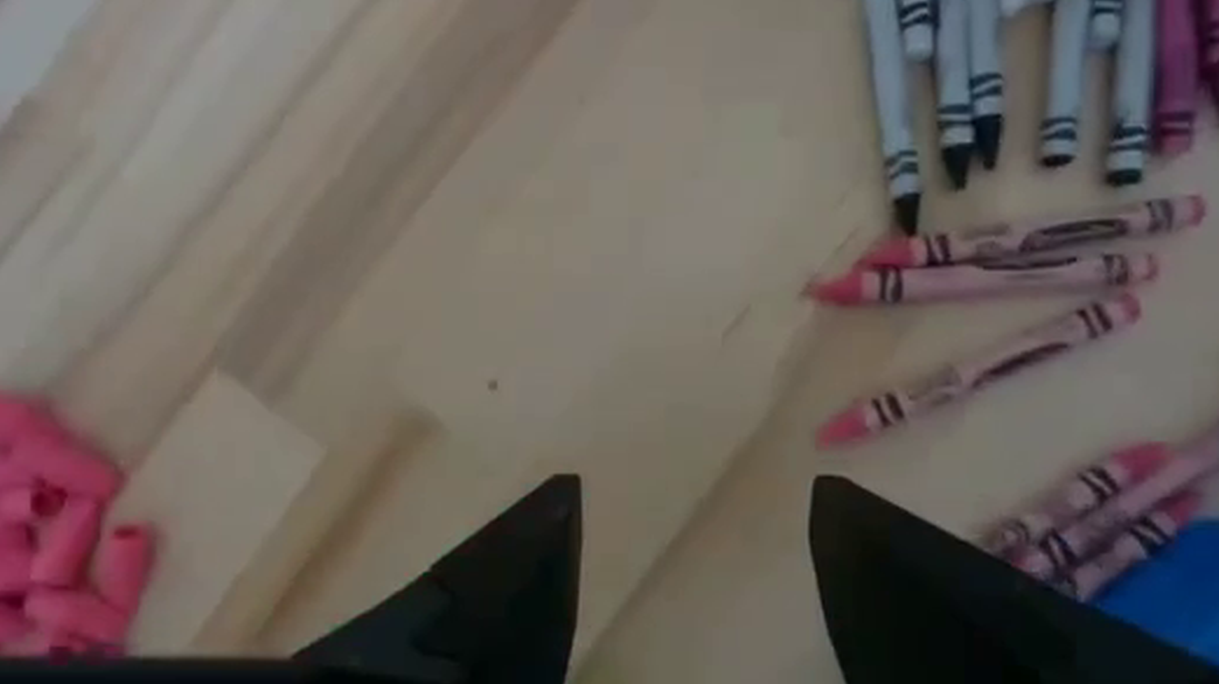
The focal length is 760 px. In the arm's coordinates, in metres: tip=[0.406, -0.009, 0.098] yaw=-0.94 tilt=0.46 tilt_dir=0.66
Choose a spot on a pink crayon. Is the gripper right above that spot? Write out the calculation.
Pink crayon: pixel (1108, 316)
Spot straight below the gripper: (677, 492)
Offset right in the picture ≈ 0.116 m
Offset up in the picture ≈ 0.047 m
Picture right, in the arm's axes = (cos(yaw), sin(yaw)) = (cos(-0.94), sin(-0.94)) = (0.590, -0.808)
Picture up, in the arm's axes = (-sin(yaw), cos(yaw)) = (0.808, 0.590)
Move = offset right × picture right + offset up × picture up = 0.116 × (0.590, -0.808) + 0.047 × (0.808, 0.590) = (0.106, -0.066) m
Target = tip + move = (0.406, -0.009) + (0.106, -0.066) = (0.512, -0.075) m
Length of the move = √(0.106² + (-0.066)²) = 0.125 m
Lined up (within 0.02 m)? 0.125 ≥ 0.02, so no
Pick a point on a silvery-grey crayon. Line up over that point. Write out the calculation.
Silvery-grey crayon: pixel (890, 129)
Spot straight below the gripper: (677, 492)
Offset right in the picture ≈ 0.059 m
Offset up in the picture ≈ 0.098 m
Picture right, in the arm's axes = (cos(yaw), sin(yaw)) = (cos(-0.94), sin(-0.94)) = (0.590, -0.808)
Picture up, in the arm's axes = (-sin(yaw), cos(yaw)) = (0.808, 0.590)
Move = offset right × picture right + offset up × picture up = 0.059 × (0.590, -0.808) + 0.098 × (0.808, 0.590) = (0.114, 0.010) m
Target = tip + move = (0.406, -0.009) + (0.114, 0.010) = (0.520, 0.001) m
Length of the move = √(0.114² + 0.010²) = 0.114 m
Lined up before moving (within 0.02 m)? 0.114 ≥ 0.02, so no
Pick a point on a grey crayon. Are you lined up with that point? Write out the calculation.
Grey crayon: pixel (1133, 52)
Spot straight below the gripper: (677, 492)
Offset right in the picture ≈ 0.124 m
Offset up in the picture ≈ 0.117 m
Picture right, in the arm's axes = (cos(yaw), sin(yaw)) = (cos(-0.94), sin(-0.94)) = (0.590, -0.808)
Picture up, in the arm's axes = (-sin(yaw), cos(yaw)) = (0.808, 0.590)
Move = offset right × picture right + offset up × picture up = 0.124 × (0.590, -0.808) + 0.117 × (0.808, 0.590) = (0.168, -0.031) m
Target = tip + move = (0.406, -0.009) + (0.168, -0.031) = (0.574, -0.040) m
Length of the move = √(0.168² + (-0.031)²) = 0.171 m
Lined up (within 0.02 m)? 0.171 ≥ 0.02, so no
